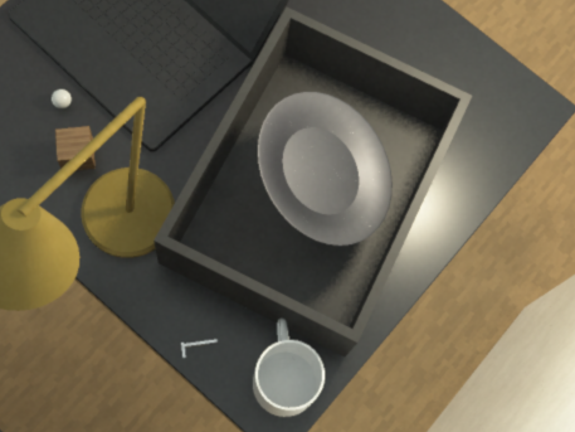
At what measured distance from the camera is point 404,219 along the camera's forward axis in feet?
4.21

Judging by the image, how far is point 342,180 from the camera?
4.323 ft

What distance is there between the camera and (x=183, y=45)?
4.771 feet

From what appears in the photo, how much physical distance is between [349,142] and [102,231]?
0.38 meters

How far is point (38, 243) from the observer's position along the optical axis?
3.286 ft

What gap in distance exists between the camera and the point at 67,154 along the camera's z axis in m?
1.35

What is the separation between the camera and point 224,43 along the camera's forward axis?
1.46m

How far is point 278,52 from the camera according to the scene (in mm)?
1408

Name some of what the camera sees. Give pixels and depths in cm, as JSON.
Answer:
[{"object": "block", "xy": [72, 145], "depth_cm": 135.4}, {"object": "mug", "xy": [287, 375], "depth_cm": 132.4}, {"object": "plate", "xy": [325, 168], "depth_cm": 130.7}]

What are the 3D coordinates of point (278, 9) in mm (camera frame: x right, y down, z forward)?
(-13, -307, 1389)

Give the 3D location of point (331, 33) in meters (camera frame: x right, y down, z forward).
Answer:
(0.064, -0.266, 1.361)

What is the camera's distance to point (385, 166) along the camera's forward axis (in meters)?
1.35
